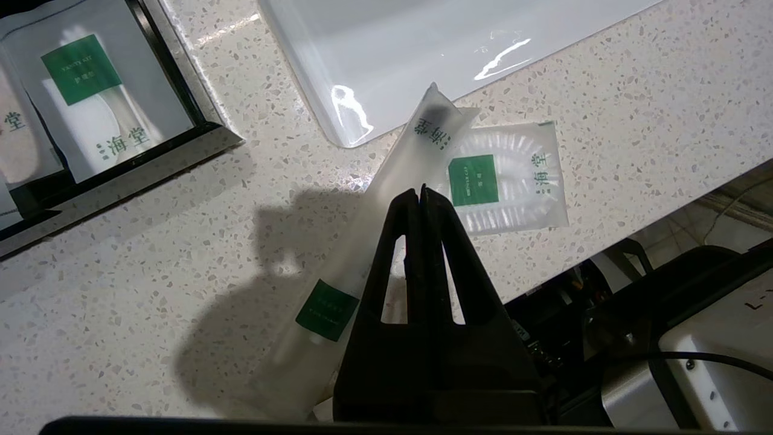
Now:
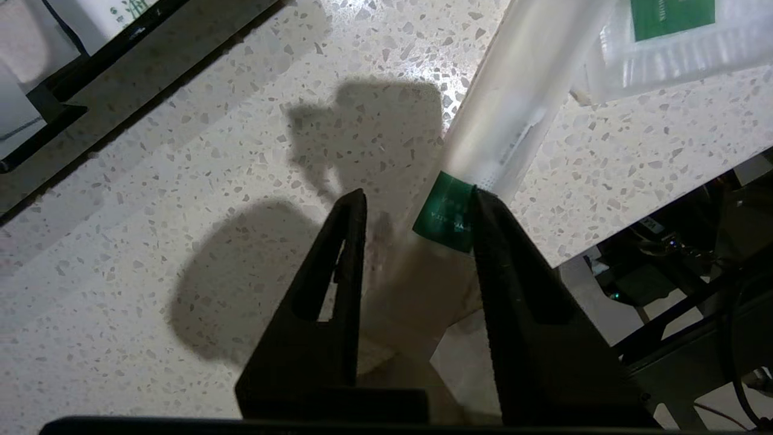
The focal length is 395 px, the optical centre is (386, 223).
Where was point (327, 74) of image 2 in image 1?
[247, 201]
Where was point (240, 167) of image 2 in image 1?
[170, 260]
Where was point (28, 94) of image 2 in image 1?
[10, 191]
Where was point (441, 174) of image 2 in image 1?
[319, 281]
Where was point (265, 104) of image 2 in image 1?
[198, 217]
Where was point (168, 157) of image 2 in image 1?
[112, 247]
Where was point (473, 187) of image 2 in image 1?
[342, 292]
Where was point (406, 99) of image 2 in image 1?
[303, 225]
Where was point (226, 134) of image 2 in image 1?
[163, 235]
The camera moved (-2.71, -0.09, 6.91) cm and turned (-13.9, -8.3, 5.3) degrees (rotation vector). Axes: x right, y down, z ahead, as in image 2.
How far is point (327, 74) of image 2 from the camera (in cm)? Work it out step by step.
In image 1: (247, 201)
Lens distortion: small
Corrected for the turn = (247, 201) rotated by (13.9, 8.3, -5.3) degrees = (299, 115)
Shift in y = 115 - 74 = 41 px
Pixels from centre = 115 - 223 = -108 px
Depth = (focal length * move down - pixels from centre * move ahead) / shift = (395 * (-0.09) - (-108) * 6.91) / 41 = (-35.55 - (-746.28)) / 41 = 710.73 / 41 = 17.3 cm
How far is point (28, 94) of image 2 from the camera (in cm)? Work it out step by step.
In image 1: (10, 191)
Lens distortion: small
Corrected for the turn = (10, 191) rotated by (13.9, 8.3, -5.3) degrees = (90, 131)
Shift in x = 90 - 28 = 62 px
Pixels from centre = 90 - 386 = -296 px
Depth = (focal length * move right - pixels from centre * move ahead) / shift = (395 * (-2.71) - (-296) * 6.91) / 62 = (-1070.45 - (-2045.36)) / 62 = 974.91 / 62 = 15.7 cm
